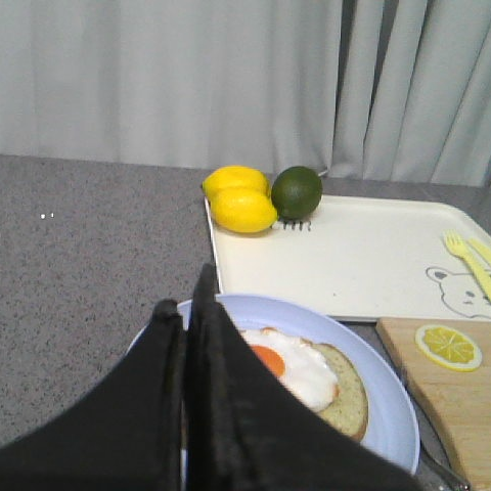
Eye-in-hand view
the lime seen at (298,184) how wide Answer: Somewhere near 6.5 centimeters.
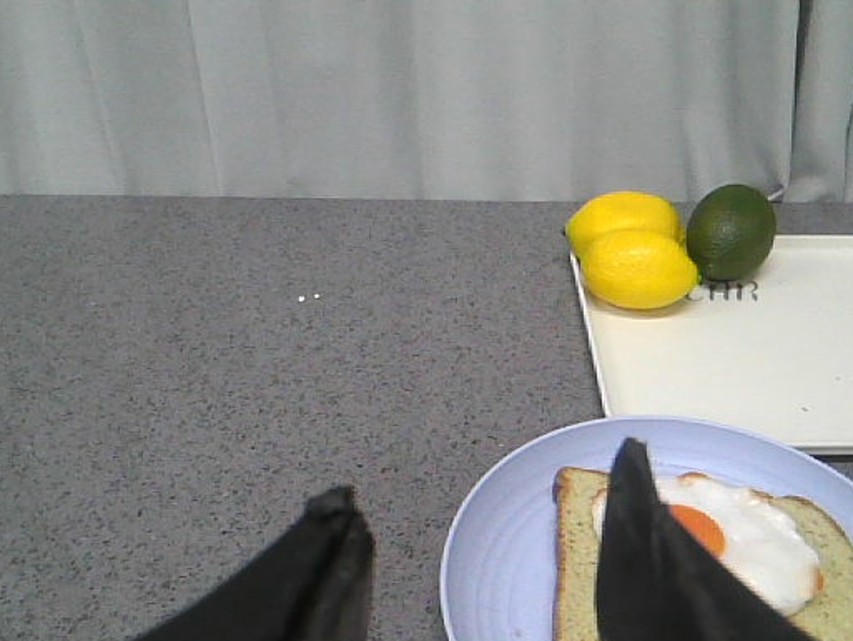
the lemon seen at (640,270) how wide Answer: Somewhere near 5.6 centimeters.
